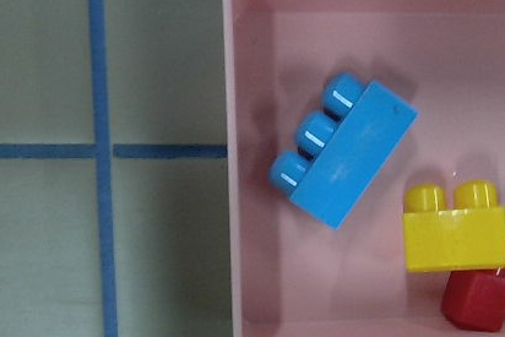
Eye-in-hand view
In camera coordinates, the blue block @ (x=345, y=143) has a depth of 36.9 cm.
Judging from the image, the blue block @ (x=345, y=143) is about 9.4 cm long.
For the blue block @ (x=345, y=143), the width is 5.9 cm.
